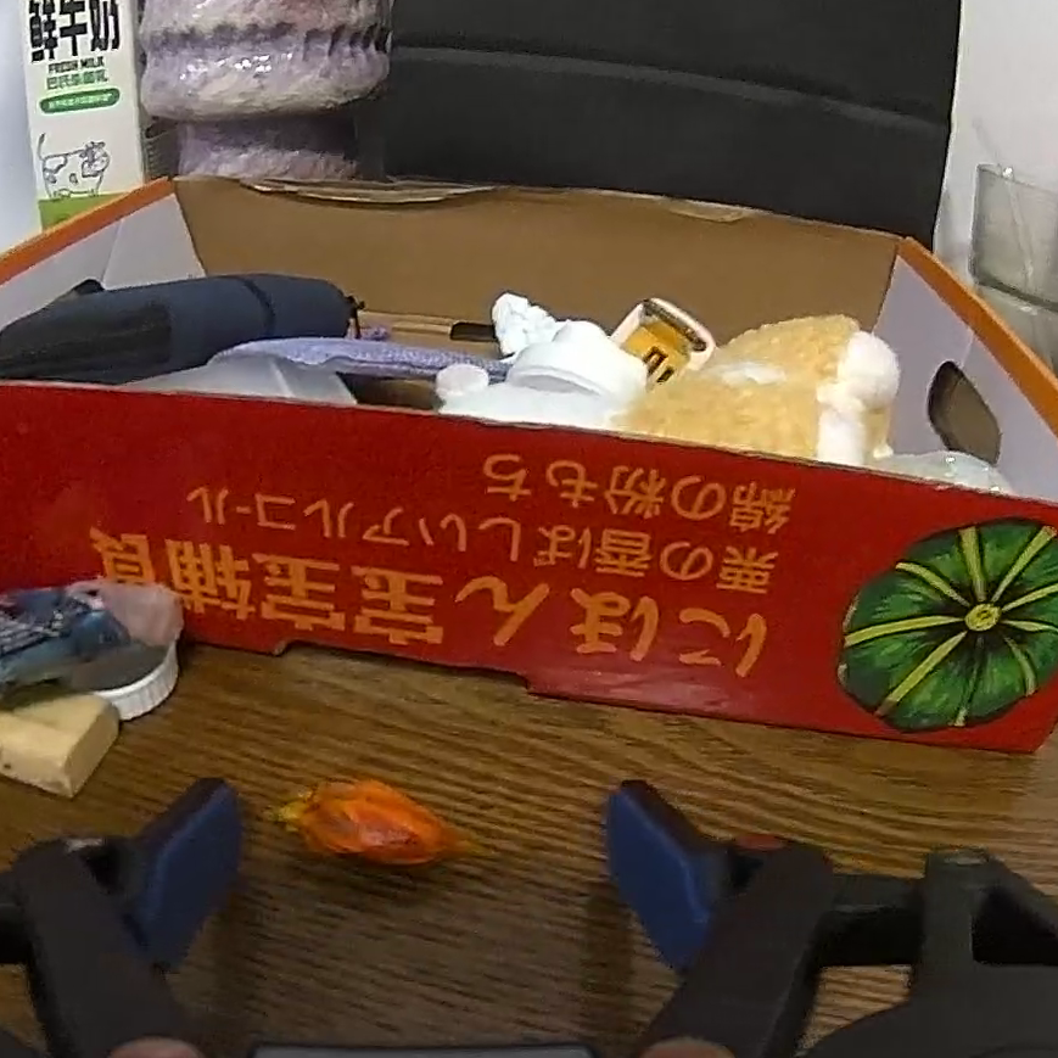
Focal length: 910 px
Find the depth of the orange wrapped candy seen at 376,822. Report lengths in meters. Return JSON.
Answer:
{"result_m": 0.162}
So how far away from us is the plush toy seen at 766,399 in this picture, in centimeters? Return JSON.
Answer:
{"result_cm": 18.4}
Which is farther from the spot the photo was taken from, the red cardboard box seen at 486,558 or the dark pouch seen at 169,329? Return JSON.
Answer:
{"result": "dark pouch"}
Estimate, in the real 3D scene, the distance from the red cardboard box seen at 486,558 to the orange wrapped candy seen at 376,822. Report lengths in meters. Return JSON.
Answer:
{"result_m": 0.057}
